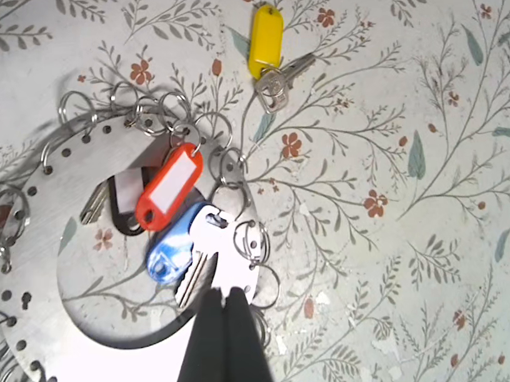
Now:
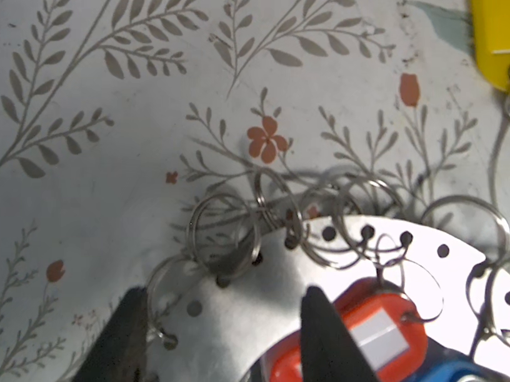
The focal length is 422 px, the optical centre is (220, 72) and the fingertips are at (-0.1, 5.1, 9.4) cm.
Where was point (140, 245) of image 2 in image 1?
[53, 112]
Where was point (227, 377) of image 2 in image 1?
[80, 193]
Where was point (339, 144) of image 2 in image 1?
[178, 84]
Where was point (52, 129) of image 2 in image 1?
[9, 29]
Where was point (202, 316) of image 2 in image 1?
[70, 157]
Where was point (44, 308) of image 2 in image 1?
out of view
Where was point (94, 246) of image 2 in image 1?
[21, 107]
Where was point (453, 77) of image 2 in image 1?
[237, 67]
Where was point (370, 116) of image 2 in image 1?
[195, 75]
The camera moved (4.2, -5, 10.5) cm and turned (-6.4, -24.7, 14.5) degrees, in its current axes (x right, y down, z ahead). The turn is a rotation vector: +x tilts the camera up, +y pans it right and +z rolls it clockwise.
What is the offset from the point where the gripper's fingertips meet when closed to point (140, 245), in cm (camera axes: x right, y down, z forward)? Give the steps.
Match in image 1: (53, 112)
Lens distortion: small
Without the rotation = (53, 112) rotated by (6.4, 24.7, -14.5) degrees = (250, 79)
Shift in y = 79 - 245 = -166 px
Pixels from centre = 79 - 72 = 7 px
Depth = (focal length * move down - pixels from centre * move ahead) / shift = (422 * (-5) - 7 * 10.5) / (-166) = (-2110 - 73.5) / (-166) = -2183.5 / (-166) = 13.2 cm
Right of the camera: about -2.5 cm
Down from the camera: about 5.0 cm
Offset = (right, down, depth) - fingertips = (-2.5, 5.0, 13.2) - (-0.1, 5.1, 9.4) = (-2.4, -0.1, 3.8) cm
Between the fingers? no
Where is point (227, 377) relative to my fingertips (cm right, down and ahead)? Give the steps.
Match in image 1: (80, 193)
Lens distortion: small
Without the rotation = (80, 193) rotated by (6.4, 24.7, -14.5) degrees = (293, 147)
Shift in y = 147 - 377 = -230 px
Pixels from centre = 147 - 72 = 75 px
Depth = (focal length * move down - pixels from centre * move ahead) / shift = (422 * (-5) - 75 * 10.5) / (-230) = (-2110 - 787.5) / (-230) = -2897.5 / (-230) = 12.6 cm
Right of the camera: about 0.2 cm
Down from the camera: about 8.5 cm
Offset = (right, down, depth) - fingertips = (0.2, 8.5, 12.6) - (-0.1, 5.1, 9.4) = (0.3, 3.4, 3.2) cm
Between the fingers? no
